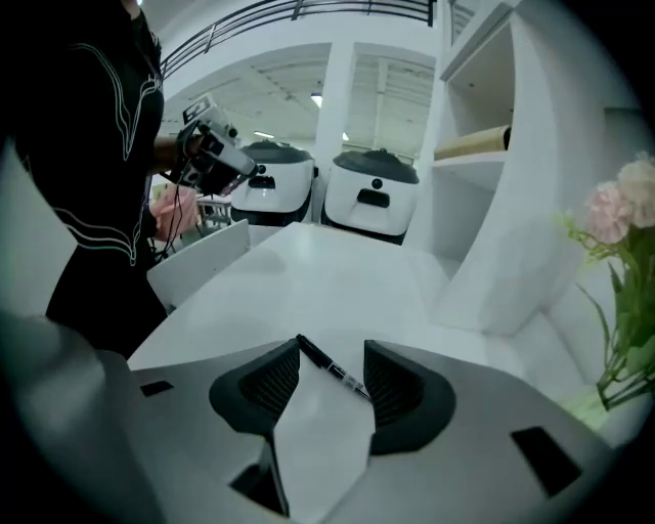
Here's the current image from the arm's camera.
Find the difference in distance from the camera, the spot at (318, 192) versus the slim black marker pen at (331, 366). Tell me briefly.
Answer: That's about 49.2 inches.
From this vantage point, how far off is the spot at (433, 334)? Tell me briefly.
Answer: Looks like 7.7 inches.
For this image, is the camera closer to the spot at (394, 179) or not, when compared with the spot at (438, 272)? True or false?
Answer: false
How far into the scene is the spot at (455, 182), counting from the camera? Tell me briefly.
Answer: It's 11.8 inches away.
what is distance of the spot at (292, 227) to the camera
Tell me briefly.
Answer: The camera is 17.9 inches from the spot at (292, 227).
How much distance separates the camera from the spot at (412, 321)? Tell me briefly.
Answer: Around 8.4 inches.
